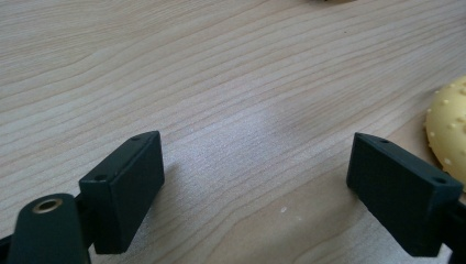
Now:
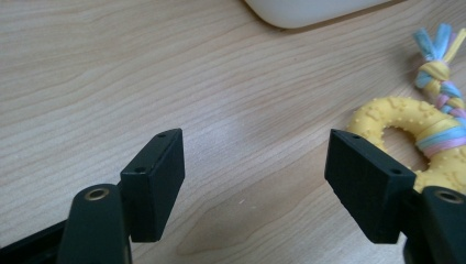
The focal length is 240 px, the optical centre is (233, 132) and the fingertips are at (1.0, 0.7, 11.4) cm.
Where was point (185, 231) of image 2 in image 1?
[207, 249]
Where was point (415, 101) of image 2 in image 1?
out of view
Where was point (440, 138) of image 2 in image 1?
out of view
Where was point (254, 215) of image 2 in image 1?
[301, 229]
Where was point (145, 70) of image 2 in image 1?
[163, 49]
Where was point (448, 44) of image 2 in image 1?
out of view
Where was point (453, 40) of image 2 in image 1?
out of view
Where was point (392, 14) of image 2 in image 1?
out of view
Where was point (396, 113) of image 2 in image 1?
out of view
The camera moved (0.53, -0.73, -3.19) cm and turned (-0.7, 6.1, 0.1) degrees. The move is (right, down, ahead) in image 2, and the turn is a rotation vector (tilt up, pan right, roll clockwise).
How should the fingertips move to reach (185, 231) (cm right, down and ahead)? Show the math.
Match in image 1: (207, 249)
Lens distortion: small
Without the rotation = (207, 249) rotated by (0.7, -6.1, -0.1) degrees = (181, 247)
Shift in y = 247 - 231 = 16 px
Pixels from centre = 247 - 132 = 115 px
Depth = (focal length × move down - pixels from centre × move ahead) / shift = (240 × (-0.73) - 115 × (-3.19)) / 16 = (-175.2 - (-366.85)) / 16 = 191.65 / 16 = 12.0 cm
Right of the camera = (x - centre x) × depth / focal length = (185 - 233) × 12.0 / 240 = -2.4 cm
Down from the camera = (y - centre y) × depth / focal length = (231 - 132) × 12.0 / 240 = 5.0 cm
Offset = (right, down, depth) - fingertips = (-2.4, 5.0, 12.0) - (1.0, 0.7, 11.4) = (-3.4, 4.3, 0.6) cm
Between the fingers? no
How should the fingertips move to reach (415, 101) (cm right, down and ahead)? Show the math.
Match in image 1: out of view, so can't triangulate
Depth by eye ≈ 14.6 cm
Right of the camera ≈ 11.3 cm
Down from the camera ≈ -1.9 cm
Offset = (right, down, depth) - fingertips = (11.3, -1.9, 14.6) - (1.0, 0.7, 11.4) = (10.3, -2.6, 3.2) cm
Between the fingers? no
